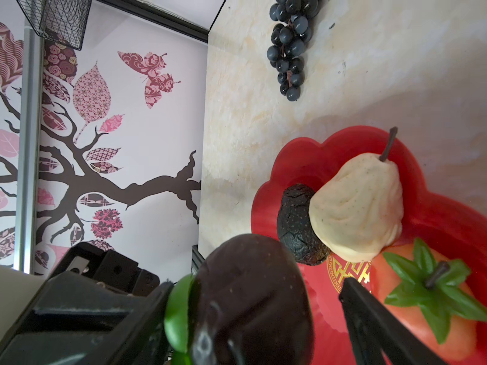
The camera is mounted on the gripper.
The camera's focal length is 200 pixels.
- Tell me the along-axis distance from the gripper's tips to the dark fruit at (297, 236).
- 3.8 inches.
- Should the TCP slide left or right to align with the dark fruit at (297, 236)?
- Right.
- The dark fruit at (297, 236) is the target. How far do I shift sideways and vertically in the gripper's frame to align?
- 1.5 inches to the right, 2.1 inches down.
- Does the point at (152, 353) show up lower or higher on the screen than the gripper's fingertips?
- Lower.
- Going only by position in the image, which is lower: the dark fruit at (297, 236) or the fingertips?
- The fingertips.
